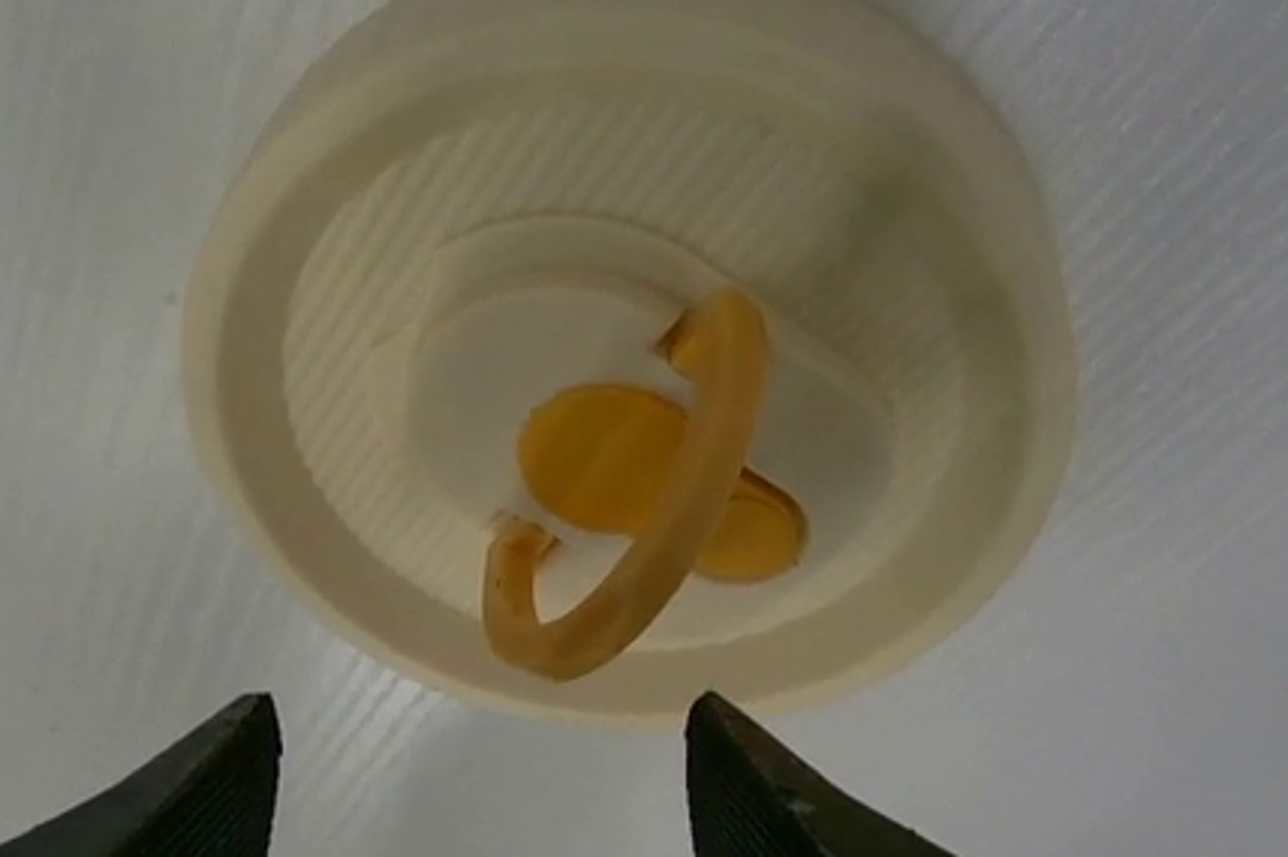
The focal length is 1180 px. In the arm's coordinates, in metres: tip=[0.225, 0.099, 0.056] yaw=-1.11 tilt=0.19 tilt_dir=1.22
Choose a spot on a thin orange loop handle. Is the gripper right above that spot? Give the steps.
Thin orange loop handle: at (717, 347)
Spot straight below the gripper: (492, 614)
Offset right in the image ≈ 0.025 m
Offset up in the image ≈ 0.041 m
Image right, in the arm's axes = (cos(yaw), sin(yaw)) = (cos(-1.11), sin(-1.11)) = (0.445, -0.896)
Image up, in the arm's axes = (-sin(yaw), cos(yaw)) = (0.896, 0.445)
Move = offset right × image right + offset up × image up = 0.025 × (0.445, -0.896) + 0.041 × (0.896, 0.445) = (0.048, -0.004) m
Goal = tip + move = (0.225, 0.099) + (0.048, -0.004) = (0.273, 0.095) m
Length of the move = √(0.048² + (-0.004)²) = 0.048 m
Lined up (within 0.02 m)? 0.048 ≥ 0.02, so no
